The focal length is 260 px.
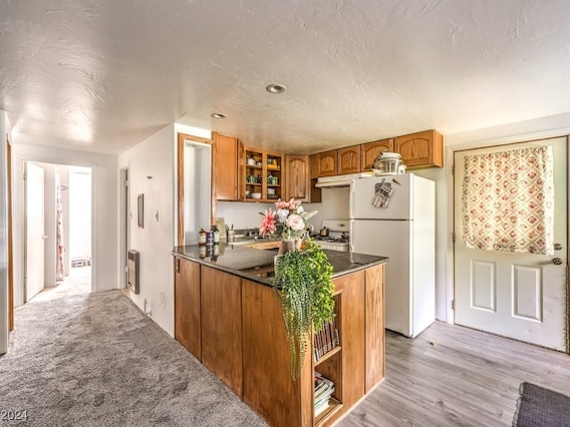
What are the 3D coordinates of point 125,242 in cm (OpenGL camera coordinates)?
(-266, -48, -450)

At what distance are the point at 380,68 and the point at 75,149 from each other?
4.47 metres

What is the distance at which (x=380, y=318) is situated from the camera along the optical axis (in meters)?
2.05

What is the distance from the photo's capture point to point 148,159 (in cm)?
341

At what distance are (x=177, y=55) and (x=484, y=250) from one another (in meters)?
3.44

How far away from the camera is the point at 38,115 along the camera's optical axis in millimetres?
2604

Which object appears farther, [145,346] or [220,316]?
[145,346]

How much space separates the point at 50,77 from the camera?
1.83 meters

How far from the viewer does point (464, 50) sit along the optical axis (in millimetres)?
1506

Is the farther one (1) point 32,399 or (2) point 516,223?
(2) point 516,223

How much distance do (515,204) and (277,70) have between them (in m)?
2.69

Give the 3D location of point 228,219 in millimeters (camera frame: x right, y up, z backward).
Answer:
(-868, -86, -4092)

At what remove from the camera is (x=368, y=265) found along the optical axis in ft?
6.18

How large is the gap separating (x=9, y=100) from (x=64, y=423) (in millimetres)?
2488

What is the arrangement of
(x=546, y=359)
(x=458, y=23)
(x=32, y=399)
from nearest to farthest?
1. (x=458, y=23)
2. (x=32, y=399)
3. (x=546, y=359)

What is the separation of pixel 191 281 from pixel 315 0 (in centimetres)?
224

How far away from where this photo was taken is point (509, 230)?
2660 millimetres

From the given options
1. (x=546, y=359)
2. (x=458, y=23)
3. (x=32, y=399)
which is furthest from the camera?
(x=546, y=359)

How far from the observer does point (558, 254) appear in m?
2.51

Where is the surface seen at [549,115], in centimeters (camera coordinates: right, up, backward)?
(260, 96, -252)

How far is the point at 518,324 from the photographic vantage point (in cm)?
270

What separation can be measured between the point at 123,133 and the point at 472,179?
4.07 m

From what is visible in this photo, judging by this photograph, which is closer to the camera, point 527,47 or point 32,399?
point 527,47
